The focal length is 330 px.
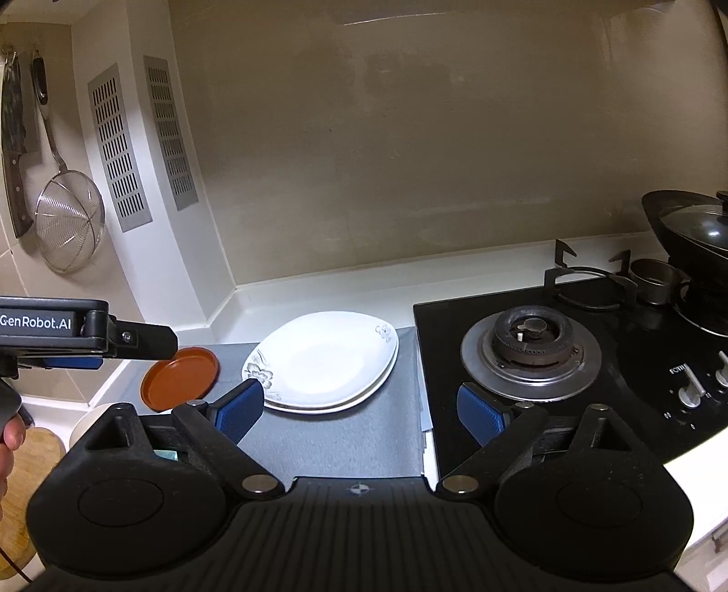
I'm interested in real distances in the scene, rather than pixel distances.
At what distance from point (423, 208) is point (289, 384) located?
1.287ft

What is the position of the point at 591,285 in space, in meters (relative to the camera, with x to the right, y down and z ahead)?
(0.434, -0.035, 0.532)

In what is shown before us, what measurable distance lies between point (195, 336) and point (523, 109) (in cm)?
74.6

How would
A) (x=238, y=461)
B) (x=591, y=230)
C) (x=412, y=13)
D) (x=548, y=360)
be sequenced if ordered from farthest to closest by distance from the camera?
1. (x=591, y=230)
2. (x=412, y=13)
3. (x=548, y=360)
4. (x=238, y=461)

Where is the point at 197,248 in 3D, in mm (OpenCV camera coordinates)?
(-300, -103, 570)

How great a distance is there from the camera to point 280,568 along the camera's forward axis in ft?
0.118

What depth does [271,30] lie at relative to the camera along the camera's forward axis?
1.484 ft

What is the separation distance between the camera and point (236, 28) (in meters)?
0.446

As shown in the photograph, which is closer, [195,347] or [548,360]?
[548,360]

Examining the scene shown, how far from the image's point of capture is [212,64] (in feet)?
1.576

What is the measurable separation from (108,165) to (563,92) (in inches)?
33.28

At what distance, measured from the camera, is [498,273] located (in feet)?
2.108

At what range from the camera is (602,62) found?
42.1cm

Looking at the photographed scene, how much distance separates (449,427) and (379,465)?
0.088 metres

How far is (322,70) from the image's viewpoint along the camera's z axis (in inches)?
19.45

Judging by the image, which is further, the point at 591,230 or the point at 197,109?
the point at 591,230

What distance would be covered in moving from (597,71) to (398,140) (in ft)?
1.527

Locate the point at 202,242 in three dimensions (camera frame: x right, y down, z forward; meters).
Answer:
(-0.297, -0.116, 0.587)

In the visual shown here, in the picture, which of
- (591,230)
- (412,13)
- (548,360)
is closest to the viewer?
(548,360)

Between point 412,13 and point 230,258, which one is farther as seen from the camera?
point 230,258

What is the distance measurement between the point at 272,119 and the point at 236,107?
78mm

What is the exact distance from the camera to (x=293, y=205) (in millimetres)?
617

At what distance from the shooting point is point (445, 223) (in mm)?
622
